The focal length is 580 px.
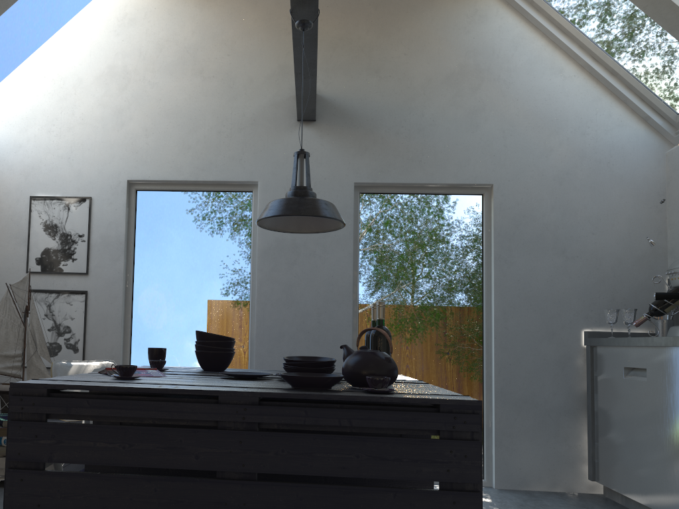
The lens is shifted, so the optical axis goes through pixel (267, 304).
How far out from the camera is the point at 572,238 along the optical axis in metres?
4.05

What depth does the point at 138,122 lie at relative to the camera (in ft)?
14.2

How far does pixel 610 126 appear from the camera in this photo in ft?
13.4

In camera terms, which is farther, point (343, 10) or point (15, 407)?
point (343, 10)

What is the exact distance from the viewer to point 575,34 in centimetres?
404

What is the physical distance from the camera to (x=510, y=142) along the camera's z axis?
4132 millimetres

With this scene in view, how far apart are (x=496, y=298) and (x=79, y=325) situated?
3.01 metres

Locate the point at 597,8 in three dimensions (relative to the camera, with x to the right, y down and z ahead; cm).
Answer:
(216, -192, 377)

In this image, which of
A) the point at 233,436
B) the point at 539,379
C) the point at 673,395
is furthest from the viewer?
the point at 539,379

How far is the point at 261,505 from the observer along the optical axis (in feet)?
5.88

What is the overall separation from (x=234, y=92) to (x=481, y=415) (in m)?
3.29

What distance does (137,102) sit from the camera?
4.35 m

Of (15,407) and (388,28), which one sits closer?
(15,407)

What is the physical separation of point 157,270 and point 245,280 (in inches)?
26.1

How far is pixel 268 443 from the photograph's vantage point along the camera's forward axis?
1806mm

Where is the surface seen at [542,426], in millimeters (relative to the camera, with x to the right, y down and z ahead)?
(1877, 841, 3980)

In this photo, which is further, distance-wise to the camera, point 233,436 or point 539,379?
point 539,379

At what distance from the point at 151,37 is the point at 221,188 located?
4.16ft

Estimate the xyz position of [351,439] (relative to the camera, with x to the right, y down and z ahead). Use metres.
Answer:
(0.25, 0.42, 1.79)

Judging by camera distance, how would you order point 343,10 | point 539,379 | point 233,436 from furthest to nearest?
point 343,10
point 539,379
point 233,436

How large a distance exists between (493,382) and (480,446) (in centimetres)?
248

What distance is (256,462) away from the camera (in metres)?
1.81

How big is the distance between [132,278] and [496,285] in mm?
2633
